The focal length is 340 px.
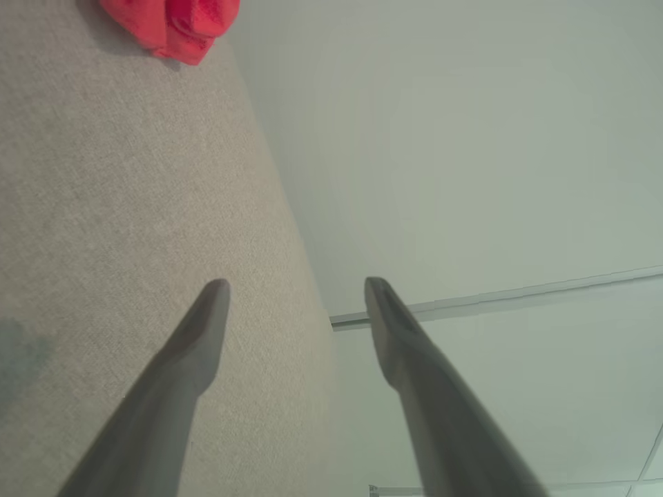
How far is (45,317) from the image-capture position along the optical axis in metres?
0.12

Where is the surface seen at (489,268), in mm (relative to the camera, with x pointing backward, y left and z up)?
(-538, -235, -30)

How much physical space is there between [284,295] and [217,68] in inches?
8.66

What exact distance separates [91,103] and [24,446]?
14.2 centimetres

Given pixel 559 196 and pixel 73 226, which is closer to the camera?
pixel 73 226

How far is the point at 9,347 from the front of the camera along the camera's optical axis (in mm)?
103

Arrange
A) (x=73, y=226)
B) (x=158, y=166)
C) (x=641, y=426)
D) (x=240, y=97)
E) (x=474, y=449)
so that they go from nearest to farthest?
(x=474, y=449) → (x=73, y=226) → (x=158, y=166) → (x=240, y=97) → (x=641, y=426)

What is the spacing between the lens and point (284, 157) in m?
0.47

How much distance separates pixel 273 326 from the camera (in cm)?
30.0

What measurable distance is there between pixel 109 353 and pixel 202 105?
18.5cm

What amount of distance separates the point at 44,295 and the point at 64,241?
0.074ft

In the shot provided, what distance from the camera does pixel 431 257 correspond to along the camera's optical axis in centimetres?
54.1

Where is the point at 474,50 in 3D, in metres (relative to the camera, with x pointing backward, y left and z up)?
(-0.396, -0.163, 0.228)

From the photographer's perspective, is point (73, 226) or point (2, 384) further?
point (73, 226)

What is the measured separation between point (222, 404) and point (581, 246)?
20.55 inches

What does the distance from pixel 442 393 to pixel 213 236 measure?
0.632 ft

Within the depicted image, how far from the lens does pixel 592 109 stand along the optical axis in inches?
16.46

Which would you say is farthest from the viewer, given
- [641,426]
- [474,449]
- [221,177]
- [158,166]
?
[641,426]

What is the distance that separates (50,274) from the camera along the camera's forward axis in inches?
4.69

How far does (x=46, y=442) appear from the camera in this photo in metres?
0.11

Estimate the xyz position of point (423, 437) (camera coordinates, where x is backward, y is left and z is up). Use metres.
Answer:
(-0.066, -0.017, -0.036)

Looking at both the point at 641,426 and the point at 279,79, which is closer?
the point at 279,79

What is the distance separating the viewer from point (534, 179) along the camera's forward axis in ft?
1.52
